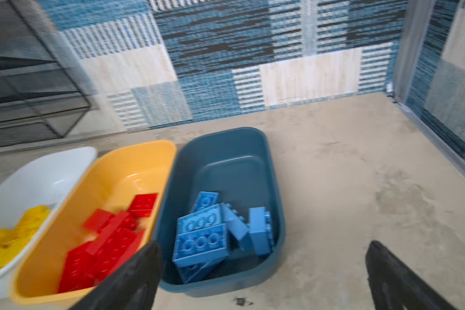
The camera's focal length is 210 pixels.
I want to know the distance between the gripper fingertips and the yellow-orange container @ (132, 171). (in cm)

roughly 43.4 cm

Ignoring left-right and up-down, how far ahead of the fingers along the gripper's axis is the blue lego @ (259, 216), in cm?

roughly 13.2 cm

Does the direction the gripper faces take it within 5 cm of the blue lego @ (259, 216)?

no

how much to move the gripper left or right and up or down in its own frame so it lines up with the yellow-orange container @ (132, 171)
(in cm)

27.6 cm left, 16.0 cm down

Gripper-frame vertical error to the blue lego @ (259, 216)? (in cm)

10.9 cm down

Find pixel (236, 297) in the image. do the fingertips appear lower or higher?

higher

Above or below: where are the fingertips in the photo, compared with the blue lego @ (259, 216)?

below

